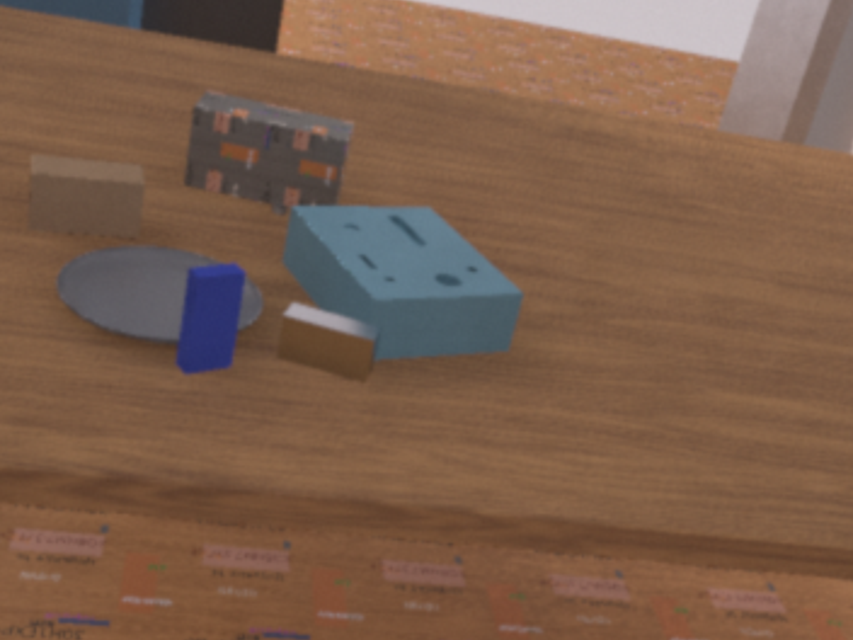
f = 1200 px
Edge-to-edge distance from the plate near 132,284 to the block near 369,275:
2.0 inches
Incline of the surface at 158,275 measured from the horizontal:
2 deg
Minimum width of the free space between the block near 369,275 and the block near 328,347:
0.3 inches
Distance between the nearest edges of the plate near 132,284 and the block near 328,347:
1.1 inches
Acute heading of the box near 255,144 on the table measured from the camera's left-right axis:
3 deg
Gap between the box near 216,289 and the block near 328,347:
1.6 inches
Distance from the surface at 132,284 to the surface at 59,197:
4.5 inches
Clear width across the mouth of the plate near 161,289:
6.1 inches
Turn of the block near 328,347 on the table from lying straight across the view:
12 deg
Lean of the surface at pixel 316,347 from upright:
0 deg
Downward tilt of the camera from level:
26 deg
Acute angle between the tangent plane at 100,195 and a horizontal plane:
90 deg
